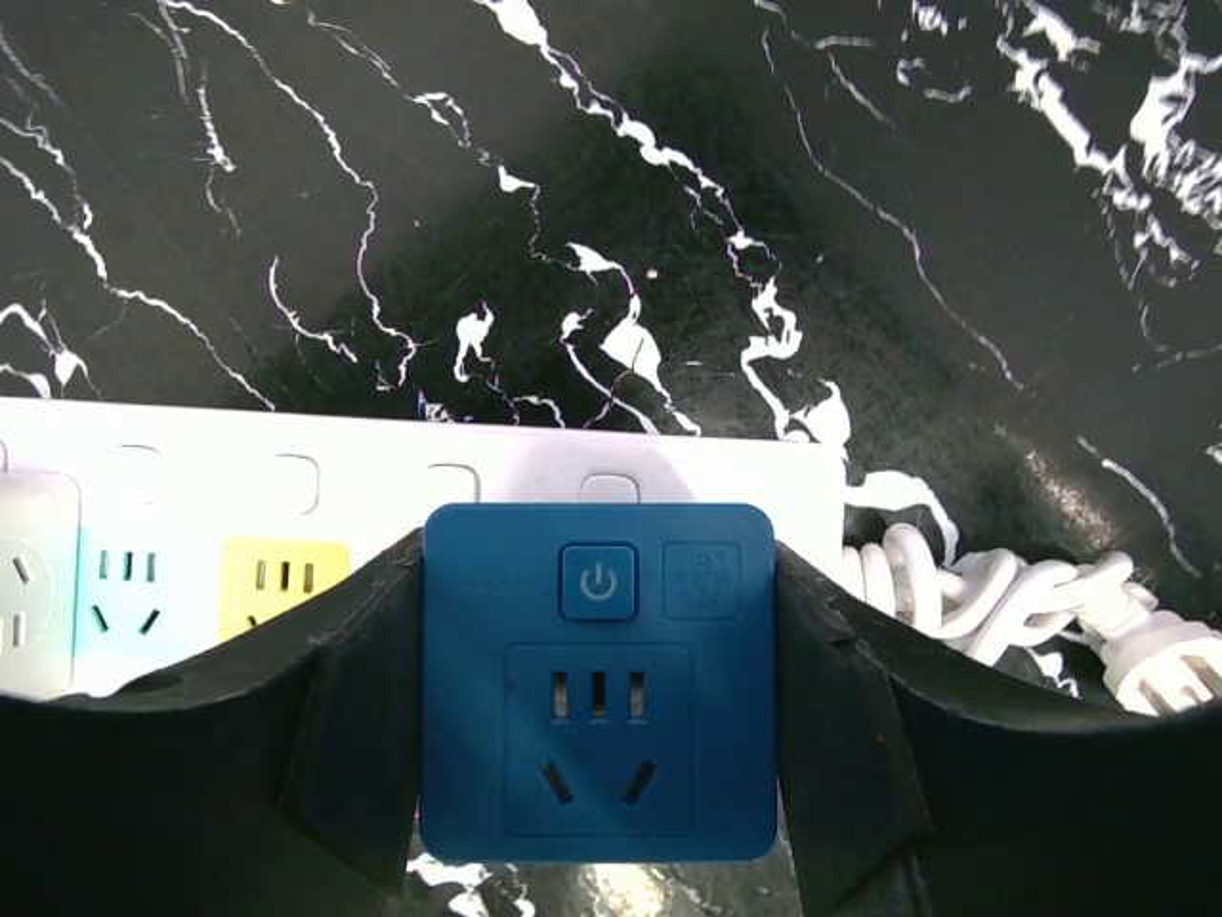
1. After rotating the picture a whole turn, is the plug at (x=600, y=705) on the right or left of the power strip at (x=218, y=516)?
Right.
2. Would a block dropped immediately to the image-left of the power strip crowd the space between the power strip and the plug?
No.
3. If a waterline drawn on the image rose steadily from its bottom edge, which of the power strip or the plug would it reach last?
The power strip.
